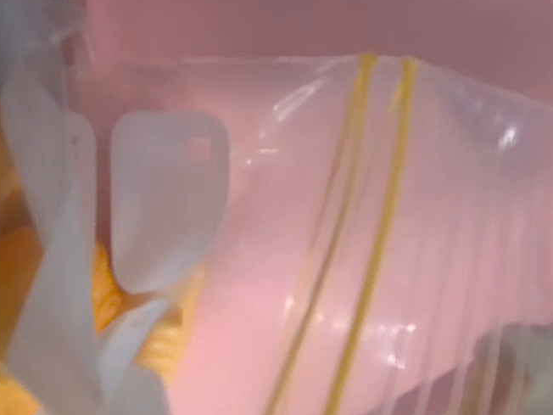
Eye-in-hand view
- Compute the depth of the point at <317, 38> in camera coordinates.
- 0.166 meters
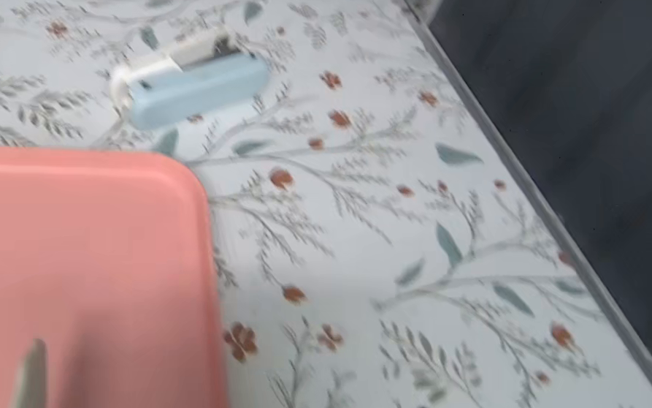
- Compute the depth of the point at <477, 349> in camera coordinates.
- 0.290 meters
